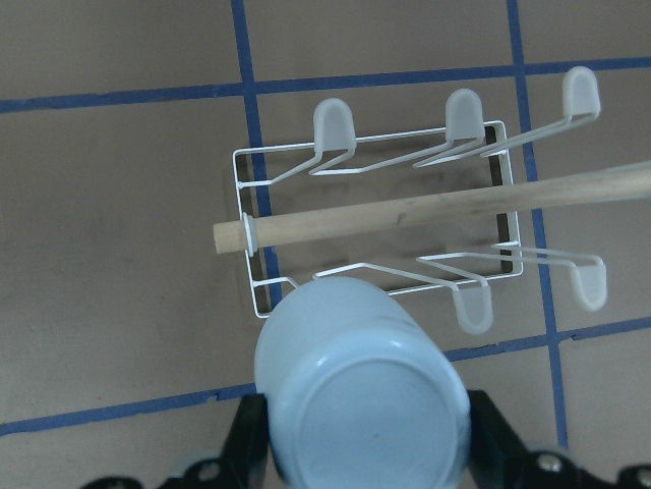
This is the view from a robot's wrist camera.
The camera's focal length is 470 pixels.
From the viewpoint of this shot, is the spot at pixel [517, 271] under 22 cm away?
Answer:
no
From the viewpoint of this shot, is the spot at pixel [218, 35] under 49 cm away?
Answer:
yes
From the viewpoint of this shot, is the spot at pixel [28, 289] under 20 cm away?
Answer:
no
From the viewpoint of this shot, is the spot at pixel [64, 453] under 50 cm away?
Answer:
yes
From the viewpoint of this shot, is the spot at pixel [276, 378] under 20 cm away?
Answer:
yes
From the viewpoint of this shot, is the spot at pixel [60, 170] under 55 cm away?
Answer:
yes
